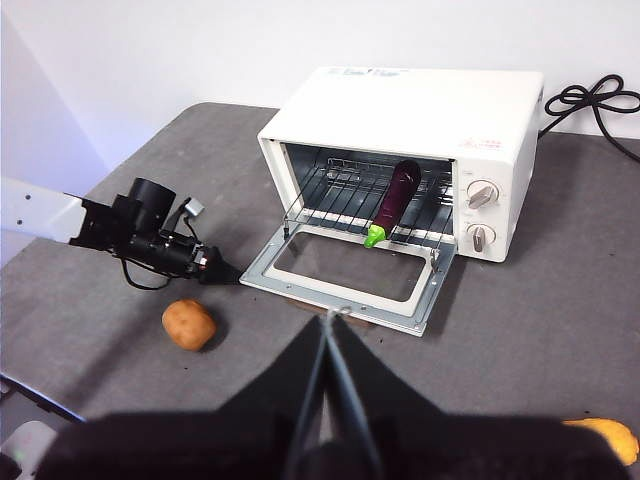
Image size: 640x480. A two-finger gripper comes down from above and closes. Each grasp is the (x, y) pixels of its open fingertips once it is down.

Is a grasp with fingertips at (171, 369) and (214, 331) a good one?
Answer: No

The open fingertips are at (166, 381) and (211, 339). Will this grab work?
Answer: No

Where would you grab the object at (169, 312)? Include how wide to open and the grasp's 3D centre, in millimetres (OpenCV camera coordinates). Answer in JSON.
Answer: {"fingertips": [[169, 344], [212, 310]], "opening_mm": 75, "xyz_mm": [-200, 130, 663]}

